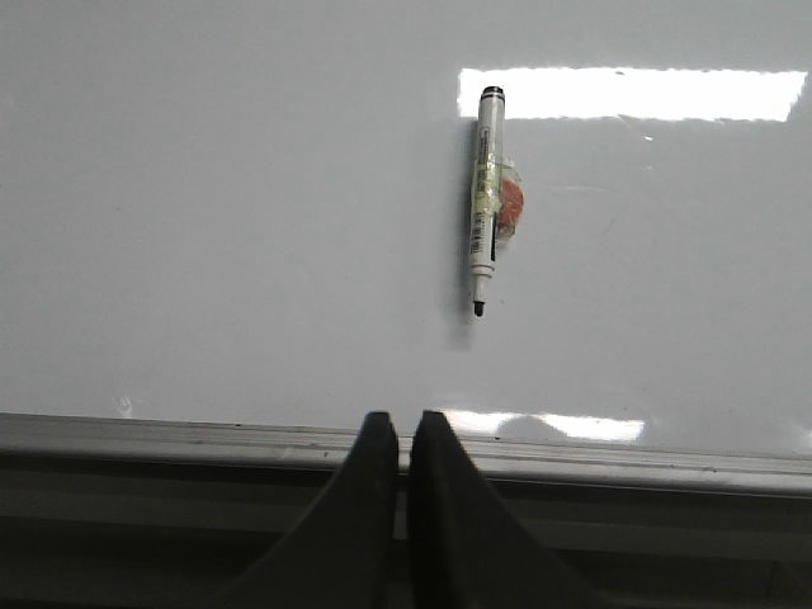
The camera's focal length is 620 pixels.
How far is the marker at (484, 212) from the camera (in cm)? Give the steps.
Real size: about 13.4 cm
Opposite edges: (480, 316), (491, 87)
Size in pixels = sqrt((491 - 480)^2 + (316 - 87)^2) = 229 px
Distance from the camera = focal length * real size / size in pixels = 620 * 13.4 / 229 = 36.3 cm
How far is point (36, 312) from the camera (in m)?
0.341
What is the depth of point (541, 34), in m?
0.399
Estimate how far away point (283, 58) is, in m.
0.389
